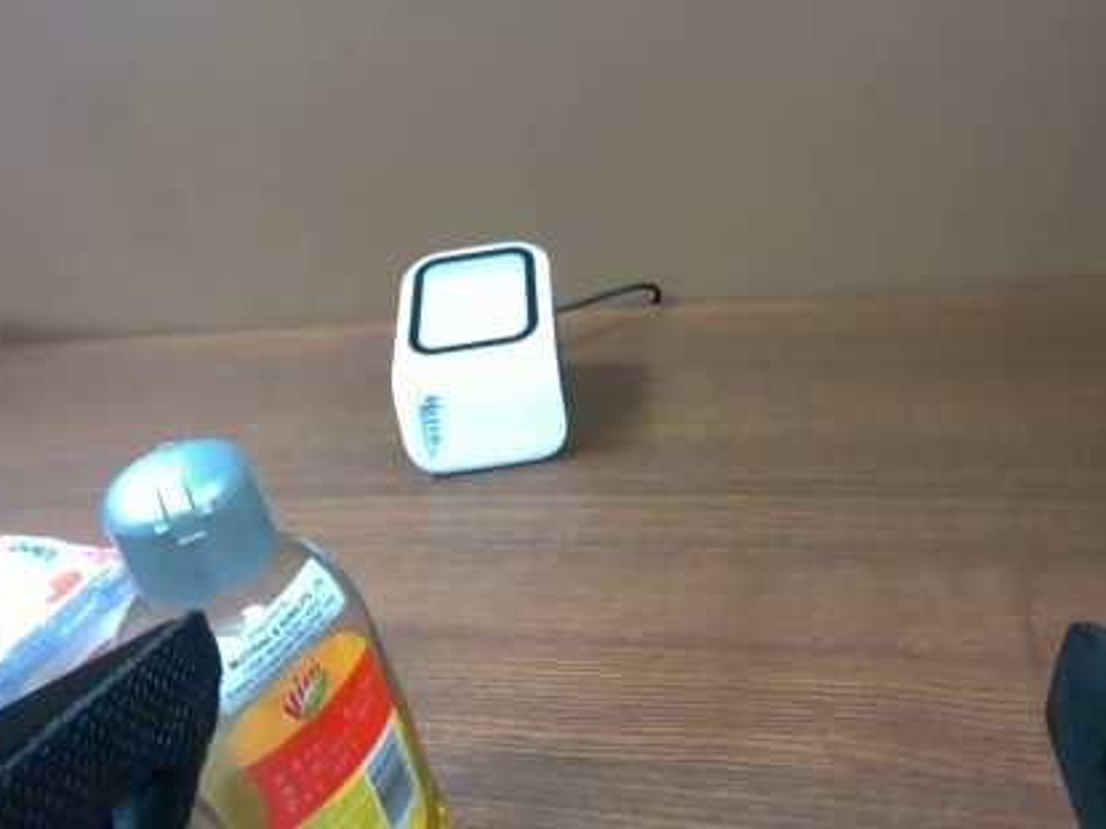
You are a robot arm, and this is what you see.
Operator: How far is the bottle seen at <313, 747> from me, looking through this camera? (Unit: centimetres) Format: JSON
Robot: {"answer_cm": 19.9}
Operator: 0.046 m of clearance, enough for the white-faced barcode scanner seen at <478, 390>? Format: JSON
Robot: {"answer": false}
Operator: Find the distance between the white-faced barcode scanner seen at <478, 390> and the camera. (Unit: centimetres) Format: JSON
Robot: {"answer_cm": 45.3}
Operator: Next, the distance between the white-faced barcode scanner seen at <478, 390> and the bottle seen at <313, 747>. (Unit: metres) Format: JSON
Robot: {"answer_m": 0.263}
